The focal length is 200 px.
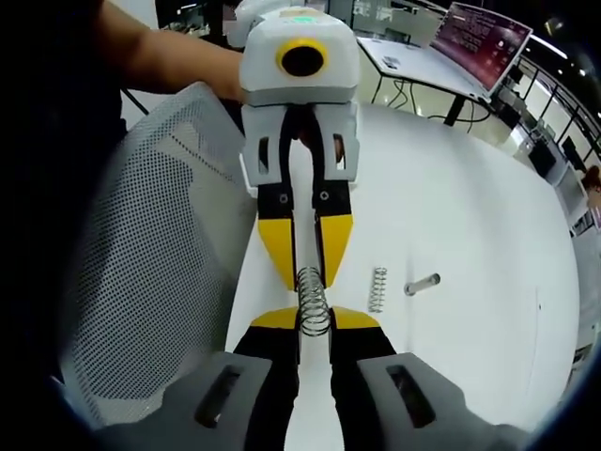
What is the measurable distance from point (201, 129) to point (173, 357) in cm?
26.4

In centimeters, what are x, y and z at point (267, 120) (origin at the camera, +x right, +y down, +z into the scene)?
(-2.7, -6.6, 11.7)

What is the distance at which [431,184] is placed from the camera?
291mm

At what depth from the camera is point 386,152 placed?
32.3cm

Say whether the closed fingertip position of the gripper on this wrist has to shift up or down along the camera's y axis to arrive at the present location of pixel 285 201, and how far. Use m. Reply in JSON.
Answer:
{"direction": "up", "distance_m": 0.074}

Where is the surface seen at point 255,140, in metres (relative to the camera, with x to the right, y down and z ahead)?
(-0.034, -0.053, 0.119)

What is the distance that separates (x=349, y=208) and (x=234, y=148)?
0.20 meters

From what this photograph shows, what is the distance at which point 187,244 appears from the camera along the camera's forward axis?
0.19 metres

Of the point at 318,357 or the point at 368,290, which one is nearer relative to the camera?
the point at 318,357

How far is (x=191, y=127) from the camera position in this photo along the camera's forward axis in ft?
0.58

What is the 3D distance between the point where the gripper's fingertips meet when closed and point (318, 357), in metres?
0.10

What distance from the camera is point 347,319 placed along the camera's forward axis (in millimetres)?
90

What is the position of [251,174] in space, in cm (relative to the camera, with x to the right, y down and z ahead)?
(-3.7, -3.0, 12.2)

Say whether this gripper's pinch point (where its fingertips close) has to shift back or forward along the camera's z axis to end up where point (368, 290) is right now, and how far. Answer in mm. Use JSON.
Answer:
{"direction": "forward", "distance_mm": 85}

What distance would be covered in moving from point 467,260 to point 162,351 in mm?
410

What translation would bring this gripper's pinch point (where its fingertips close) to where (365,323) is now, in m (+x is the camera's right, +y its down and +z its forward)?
(0.023, -0.014, -0.043)

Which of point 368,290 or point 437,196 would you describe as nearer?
point 368,290

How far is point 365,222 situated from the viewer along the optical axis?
254 mm

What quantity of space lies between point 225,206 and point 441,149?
0.44 meters

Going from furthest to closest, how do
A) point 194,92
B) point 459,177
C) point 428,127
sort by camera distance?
point 428,127 > point 459,177 > point 194,92

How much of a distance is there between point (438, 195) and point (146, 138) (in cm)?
39.9

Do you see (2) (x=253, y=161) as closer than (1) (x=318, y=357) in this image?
Yes

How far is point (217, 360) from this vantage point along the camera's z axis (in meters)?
0.05

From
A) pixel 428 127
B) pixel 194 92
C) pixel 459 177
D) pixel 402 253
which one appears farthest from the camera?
pixel 428 127

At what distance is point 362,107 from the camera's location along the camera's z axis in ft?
1.32

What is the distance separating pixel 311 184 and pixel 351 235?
95 mm

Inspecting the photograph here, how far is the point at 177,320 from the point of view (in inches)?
6.43
